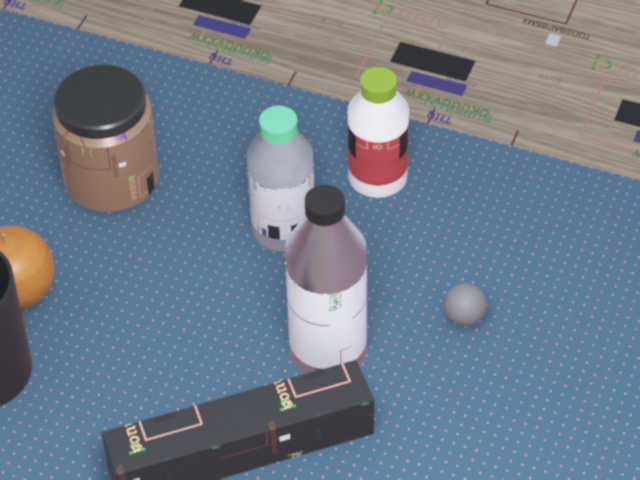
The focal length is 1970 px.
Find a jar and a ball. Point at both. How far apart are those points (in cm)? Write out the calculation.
Jar: at (105, 138), depth: about 162.4 cm
Ball: at (465, 304), depth: about 158.4 cm
Gap in the image plane: about 32.4 cm
Depth gap = 162.4 - 158.4 = 4.0 cm
Total distance = sqrt(gap in the image plane^2 + depth gap^2) = sqrt(32.4^2 + 4.0^2) = 32.6 cm
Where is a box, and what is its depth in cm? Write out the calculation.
Position in the image: (245, 428)
Edges: (109, 470), (371, 395)
Span in pixels = sqrt((371 - 109)^2 + (470 - 395)^2) = 273 px
Real span: about 20.7 cm
Distance from the camera = focal length * real span / span in pixels = 1970 * 20.7 / 273 = 149.4 cm
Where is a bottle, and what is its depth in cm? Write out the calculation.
Position in the image: (378, 135)
Edges: (348, 132), (407, 132)
Span in pixels = 407 - 348 = 59 px
Real span: about 5.0 cm
Distance from the camera = focal length * real span / span in pixels = 1970 * 5.0 / 59 = 166.9 cm
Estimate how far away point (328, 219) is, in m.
1.452
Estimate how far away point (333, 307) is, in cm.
150.6
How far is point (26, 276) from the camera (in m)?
1.585
